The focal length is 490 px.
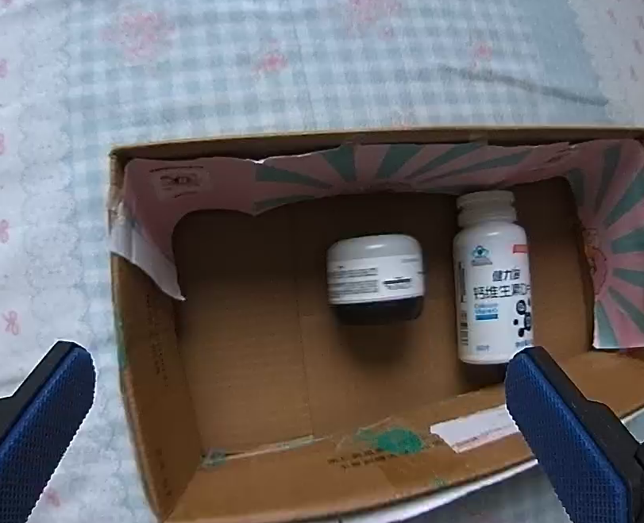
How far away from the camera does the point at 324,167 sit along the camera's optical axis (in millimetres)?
240

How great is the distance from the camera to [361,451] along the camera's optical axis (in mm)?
247

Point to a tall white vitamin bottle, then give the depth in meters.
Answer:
(492, 290), 0.277 meters

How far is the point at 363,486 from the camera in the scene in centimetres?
21.2

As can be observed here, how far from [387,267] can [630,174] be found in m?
0.18

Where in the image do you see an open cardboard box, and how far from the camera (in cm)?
[302,477], 22.7 cm

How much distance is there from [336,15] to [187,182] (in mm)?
177

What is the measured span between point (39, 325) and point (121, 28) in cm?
20.7

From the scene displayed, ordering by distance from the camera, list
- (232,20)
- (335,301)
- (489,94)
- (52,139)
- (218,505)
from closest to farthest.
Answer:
1. (218,505)
2. (335,301)
3. (52,139)
4. (232,20)
5. (489,94)

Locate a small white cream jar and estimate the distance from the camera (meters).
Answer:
(375, 277), 0.257 meters

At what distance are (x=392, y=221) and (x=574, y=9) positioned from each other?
0.908 ft

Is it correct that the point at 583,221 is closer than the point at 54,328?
No

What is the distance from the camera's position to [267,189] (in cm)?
25.5

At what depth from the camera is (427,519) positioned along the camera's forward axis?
300mm

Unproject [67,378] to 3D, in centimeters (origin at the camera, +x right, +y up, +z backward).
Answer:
(-5.7, -2.8, -9.8)

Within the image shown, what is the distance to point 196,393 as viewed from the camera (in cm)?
27.9

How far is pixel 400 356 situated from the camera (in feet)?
1.00

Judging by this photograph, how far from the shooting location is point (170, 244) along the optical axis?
0.881ft

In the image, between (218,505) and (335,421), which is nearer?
(218,505)

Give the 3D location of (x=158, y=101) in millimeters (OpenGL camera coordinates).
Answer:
(-106, 102, -291)
